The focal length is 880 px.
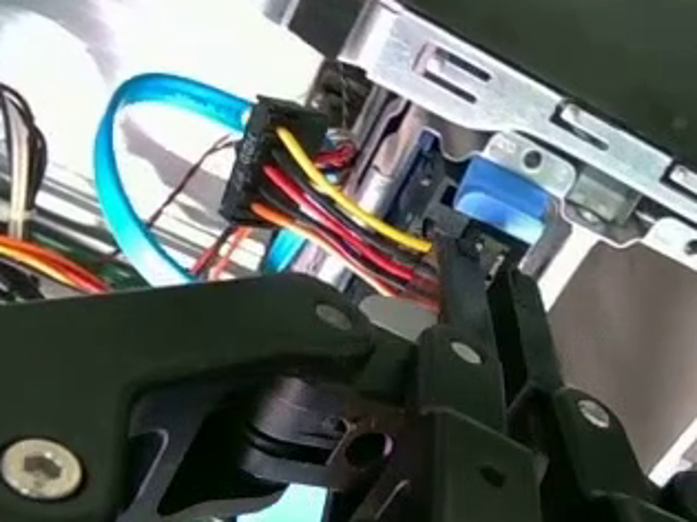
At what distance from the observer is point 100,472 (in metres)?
0.07

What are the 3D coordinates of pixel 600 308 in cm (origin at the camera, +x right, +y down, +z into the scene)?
(8.5, 1.6, 28.8)

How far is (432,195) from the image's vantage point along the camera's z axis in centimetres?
16.7

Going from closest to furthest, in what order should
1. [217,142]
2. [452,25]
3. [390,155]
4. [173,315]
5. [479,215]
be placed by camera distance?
[173,315]
[452,25]
[479,215]
[390,155]
[217,142]

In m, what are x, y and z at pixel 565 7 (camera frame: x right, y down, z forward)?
(0.032, -0.037, 0.132)

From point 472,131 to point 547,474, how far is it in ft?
0.22

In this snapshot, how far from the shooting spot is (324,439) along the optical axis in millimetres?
110

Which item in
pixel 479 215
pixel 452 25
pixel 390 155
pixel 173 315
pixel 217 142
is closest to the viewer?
pixel 173 315

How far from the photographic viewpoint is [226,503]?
0.354ft

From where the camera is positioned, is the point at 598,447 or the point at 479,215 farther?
the point at 479,215

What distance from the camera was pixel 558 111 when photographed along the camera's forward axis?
14.2cm

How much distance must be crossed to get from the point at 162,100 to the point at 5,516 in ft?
0.46

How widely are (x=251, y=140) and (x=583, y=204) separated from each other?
0.203 ft

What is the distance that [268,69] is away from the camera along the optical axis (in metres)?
0.31

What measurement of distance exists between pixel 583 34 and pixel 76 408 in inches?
3.67

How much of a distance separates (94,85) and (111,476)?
265 mm

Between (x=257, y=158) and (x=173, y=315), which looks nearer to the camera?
(x=173, y=315)

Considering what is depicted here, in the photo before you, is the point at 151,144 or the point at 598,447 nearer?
the point at 598,447

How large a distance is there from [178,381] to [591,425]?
0.201 ft

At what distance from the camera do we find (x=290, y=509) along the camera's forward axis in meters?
0.19

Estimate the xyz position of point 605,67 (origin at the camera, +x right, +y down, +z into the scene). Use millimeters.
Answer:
(39, -29, 135)

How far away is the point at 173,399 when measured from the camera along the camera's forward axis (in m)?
0.09

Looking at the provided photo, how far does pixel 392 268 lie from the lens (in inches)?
6.31
